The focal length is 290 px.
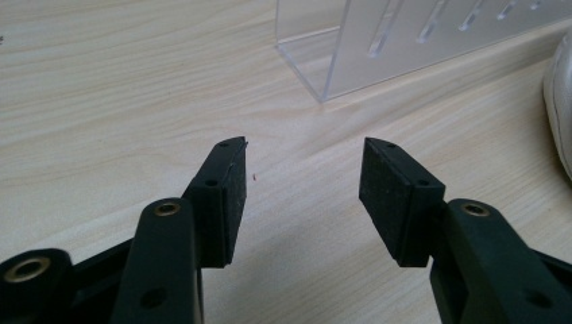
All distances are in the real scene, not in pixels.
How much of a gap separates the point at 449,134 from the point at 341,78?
7.6cm

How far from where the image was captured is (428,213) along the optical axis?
0.078 meters

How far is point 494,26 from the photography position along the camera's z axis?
0.214 metres

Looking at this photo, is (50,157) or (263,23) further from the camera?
(263,23)

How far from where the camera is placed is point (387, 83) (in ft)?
0.659

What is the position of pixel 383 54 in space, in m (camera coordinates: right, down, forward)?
(0.059, -0.064, 0.173)

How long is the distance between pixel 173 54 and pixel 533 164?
0.781 ft

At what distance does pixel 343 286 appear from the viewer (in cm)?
12.3

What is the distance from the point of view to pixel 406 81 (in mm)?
204

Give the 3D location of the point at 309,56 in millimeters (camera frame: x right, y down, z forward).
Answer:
(18, -76, 211)

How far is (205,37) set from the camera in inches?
8.37

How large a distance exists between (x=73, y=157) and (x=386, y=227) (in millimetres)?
150

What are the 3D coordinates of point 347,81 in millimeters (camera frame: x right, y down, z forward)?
(38, -48, 177)

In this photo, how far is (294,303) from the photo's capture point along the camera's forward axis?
0.385 ft

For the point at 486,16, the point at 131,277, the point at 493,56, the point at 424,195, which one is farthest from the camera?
the point at 493,56

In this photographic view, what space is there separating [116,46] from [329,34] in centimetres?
15.4

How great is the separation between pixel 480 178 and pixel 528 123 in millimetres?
70

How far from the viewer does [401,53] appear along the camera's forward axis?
18.1 centimetres

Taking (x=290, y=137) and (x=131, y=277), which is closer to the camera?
(x=131, y=277)

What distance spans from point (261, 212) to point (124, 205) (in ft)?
0.206

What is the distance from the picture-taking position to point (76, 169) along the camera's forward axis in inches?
5.57

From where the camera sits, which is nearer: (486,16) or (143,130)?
(143,130)

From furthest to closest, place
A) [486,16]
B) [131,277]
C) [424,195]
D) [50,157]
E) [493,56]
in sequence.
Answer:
[493,56]
[486,16]
[50,157]
[424,195]
[131,277]
